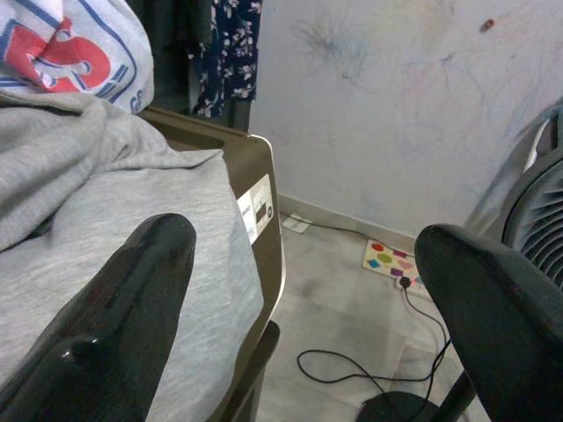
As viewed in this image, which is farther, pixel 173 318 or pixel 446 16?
pixel 446 16

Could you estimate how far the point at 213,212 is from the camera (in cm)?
22.4

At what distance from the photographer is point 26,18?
23.7cm

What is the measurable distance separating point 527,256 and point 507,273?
1.466ft

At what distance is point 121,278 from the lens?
0.07 meters

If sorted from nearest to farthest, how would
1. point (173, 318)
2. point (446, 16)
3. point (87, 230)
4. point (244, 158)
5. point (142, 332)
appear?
1. point (142, 332)
2. point (173, 318)
3. point (87, 230)
4. point (244, 158)
5. point (446, 16)

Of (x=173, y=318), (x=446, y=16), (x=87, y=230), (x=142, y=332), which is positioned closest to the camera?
(x=142, y=332)

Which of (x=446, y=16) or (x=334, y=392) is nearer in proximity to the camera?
(x=334, y=392)

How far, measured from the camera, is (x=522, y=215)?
0.42 metres

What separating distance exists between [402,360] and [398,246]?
0.55 meters

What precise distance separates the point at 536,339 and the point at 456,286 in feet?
0.08

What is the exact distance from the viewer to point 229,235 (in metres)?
0.22

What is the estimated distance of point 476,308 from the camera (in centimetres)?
7.7

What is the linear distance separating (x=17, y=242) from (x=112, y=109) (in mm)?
134

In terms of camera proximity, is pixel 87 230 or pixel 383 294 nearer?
pixel 87 230

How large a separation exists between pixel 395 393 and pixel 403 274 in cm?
51.6

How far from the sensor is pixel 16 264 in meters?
0.15

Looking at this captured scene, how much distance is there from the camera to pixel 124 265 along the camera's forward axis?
7.0 centimetres

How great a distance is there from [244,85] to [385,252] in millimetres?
847

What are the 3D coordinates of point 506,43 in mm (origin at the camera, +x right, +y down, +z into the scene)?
(692, -522, 1099)

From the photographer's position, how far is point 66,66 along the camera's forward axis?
0.27 meters

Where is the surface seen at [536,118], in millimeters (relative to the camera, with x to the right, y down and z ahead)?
(828, -305, 1159)

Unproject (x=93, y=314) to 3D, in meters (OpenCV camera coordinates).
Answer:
(-0.032, 0.017, 0.059)
